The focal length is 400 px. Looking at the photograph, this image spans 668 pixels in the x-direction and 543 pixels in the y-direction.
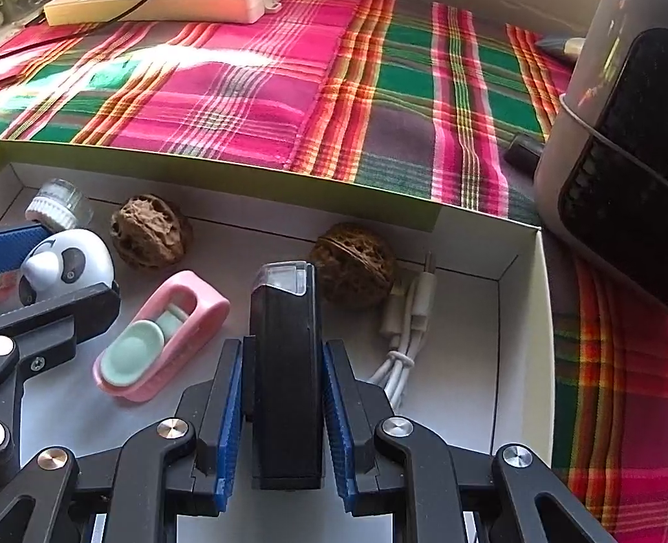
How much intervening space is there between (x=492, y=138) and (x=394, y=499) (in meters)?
0.200

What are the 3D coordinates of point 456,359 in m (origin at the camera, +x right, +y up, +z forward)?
(0.044, -0.031, 0.136)

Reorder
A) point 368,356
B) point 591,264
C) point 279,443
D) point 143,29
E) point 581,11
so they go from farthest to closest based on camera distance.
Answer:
point 581,11 → point 143,29 → point 591,264 → point 368,356 → point 279,443

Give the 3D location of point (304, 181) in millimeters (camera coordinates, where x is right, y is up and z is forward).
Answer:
(-10, 30, 129)

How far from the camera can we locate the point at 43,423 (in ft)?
0.350

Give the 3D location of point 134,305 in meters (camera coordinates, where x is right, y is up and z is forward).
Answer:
(-0.074, -0.013, 0.134)

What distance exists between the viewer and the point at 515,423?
0.363 feet

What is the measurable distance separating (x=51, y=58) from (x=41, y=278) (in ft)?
0.878

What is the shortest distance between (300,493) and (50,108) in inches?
10.48

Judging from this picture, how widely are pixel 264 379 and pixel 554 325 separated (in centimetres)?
12.0

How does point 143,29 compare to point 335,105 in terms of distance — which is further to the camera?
point 143,29

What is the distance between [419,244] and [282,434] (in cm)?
8.2

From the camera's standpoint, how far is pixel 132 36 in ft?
0.834

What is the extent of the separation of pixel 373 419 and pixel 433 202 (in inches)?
2.84

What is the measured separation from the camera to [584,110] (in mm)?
120

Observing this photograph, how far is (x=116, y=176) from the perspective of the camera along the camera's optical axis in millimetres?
141

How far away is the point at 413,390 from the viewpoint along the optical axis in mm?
129

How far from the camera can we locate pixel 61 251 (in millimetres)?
116

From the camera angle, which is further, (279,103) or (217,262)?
(279,103)

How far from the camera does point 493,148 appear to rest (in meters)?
0.204

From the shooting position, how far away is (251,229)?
0.154m

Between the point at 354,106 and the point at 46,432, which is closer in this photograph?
the point at 46,432

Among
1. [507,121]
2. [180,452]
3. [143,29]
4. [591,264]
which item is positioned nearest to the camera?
[180,452]
